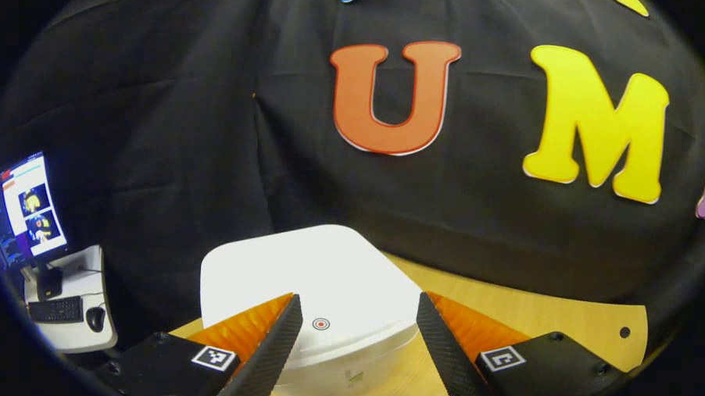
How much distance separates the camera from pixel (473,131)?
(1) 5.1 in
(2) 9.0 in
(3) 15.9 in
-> (3)
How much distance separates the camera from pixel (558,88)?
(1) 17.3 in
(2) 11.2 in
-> (2)
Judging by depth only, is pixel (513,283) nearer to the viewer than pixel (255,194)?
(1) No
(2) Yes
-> (2)
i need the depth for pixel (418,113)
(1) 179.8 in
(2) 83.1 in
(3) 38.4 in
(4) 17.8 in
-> (4)
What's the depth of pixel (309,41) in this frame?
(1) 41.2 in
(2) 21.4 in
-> (2)
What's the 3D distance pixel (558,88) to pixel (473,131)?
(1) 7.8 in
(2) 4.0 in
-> (1)
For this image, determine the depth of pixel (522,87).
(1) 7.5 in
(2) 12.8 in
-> (2)
